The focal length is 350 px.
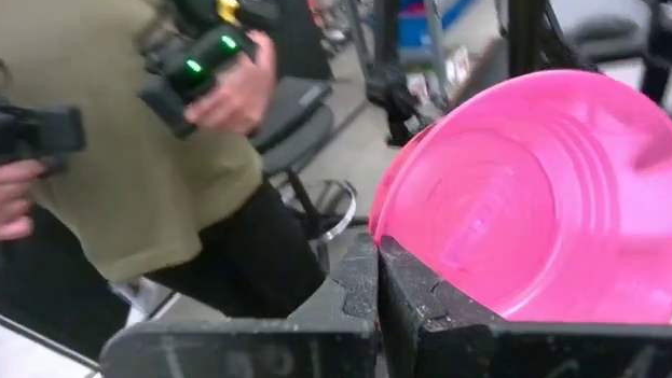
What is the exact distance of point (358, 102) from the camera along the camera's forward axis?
3.106 m

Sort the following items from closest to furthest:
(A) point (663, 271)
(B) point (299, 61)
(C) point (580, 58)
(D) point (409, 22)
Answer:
(A) point (663, 271) → (C) point (580, 58) → (D) point (409, 22) → (B) point (299, 61)

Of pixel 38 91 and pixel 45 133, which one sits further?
pixel 38 91

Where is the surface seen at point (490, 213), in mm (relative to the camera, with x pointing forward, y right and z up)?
(145, 65, -10)

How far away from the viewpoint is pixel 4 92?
0.455 metres

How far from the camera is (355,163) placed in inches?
94.02

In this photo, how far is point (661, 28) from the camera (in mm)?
194

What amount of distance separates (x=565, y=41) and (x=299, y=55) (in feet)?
9.673

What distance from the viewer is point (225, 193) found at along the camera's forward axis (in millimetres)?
688

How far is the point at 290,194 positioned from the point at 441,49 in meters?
1.376

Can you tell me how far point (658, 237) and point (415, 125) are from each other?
1.985 ft

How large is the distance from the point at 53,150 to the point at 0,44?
191 mm

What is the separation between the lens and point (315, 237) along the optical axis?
175.0cm

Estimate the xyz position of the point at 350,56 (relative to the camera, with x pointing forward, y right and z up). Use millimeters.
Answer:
(3979, 163, 1521)

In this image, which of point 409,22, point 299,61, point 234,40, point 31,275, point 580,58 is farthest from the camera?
point 299,61

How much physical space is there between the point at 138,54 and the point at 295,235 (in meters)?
0.546

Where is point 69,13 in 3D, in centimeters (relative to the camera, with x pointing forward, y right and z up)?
(46.4, -35.3, 23.3)

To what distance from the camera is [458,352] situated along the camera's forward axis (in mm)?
46

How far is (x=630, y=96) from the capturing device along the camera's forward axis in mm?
124

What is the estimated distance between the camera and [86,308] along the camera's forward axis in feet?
5.161

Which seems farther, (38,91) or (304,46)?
(304,46)

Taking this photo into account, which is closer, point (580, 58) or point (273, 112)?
point (580, 58)

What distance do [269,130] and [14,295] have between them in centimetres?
115.1
